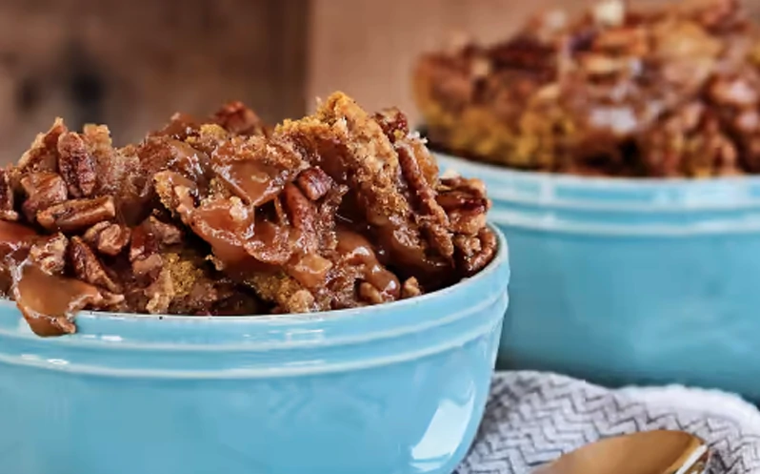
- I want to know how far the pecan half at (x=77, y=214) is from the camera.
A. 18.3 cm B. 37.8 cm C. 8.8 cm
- B
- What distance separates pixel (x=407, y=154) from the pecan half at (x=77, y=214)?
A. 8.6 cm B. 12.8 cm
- A
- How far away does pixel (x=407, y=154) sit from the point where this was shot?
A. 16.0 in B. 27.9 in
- A
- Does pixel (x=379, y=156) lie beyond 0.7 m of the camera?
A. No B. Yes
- A
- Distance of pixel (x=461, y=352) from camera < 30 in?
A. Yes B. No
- A
